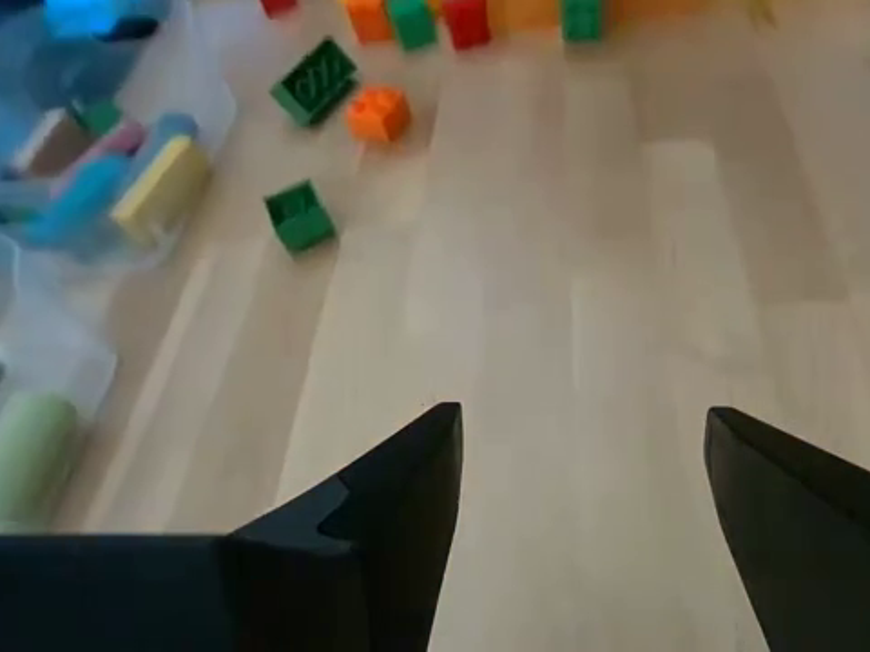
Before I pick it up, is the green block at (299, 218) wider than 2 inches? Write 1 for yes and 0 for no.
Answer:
0
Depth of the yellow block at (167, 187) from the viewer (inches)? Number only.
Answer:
14.9
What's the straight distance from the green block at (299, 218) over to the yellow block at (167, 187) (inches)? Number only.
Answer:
4.2
